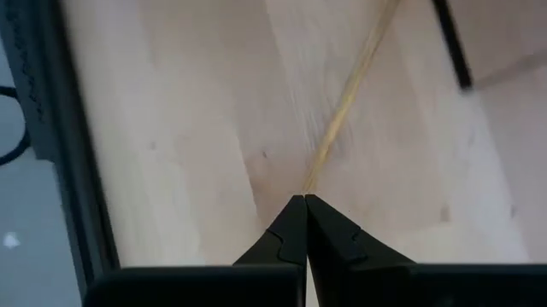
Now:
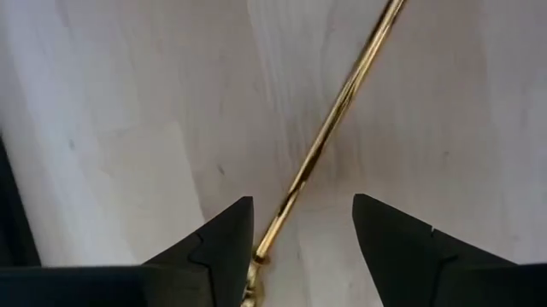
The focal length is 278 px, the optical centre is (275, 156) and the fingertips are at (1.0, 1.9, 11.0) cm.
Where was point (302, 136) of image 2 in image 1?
[317, 128]
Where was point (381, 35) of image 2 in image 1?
[363, 70]
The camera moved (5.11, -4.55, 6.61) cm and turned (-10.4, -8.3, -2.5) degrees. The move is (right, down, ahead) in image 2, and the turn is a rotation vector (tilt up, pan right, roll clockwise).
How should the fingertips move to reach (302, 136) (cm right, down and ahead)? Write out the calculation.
Match in image 1: (317, 128)
Lens distortion: small
Without the rotation = (317, 128) rotated by (10.4, 8.3, 2.5) degrees = (364, 76)
Shift in x = 364 - 302 = 62 px
Pixels from centre = 364 - 275 = 89 px
Depth = (focal length · move right - pixels from centre · move ahead) / shift = (278 · 5.11 - 89 · 6.61) / 62 = (1420.58 - 588.29) / 62 = 832.29 / 62 = 13.4 cm
Right of the camera = (x - centre x) · depth / focal length = (302 - 275) · 13.4 / 278 = 1.3 cm
Down from the camera = (y - centre y) · depth / focal length = (136 - 156) · 13.4 / 278 = -1.0 cm
From the fingertips = (right, down, depth) - fingertips = (1.3, -1.0, 13.4) - (1.0, 1.9, 11.0) = (0.3, -2.9, 2.4) cm
Between the fingers? no
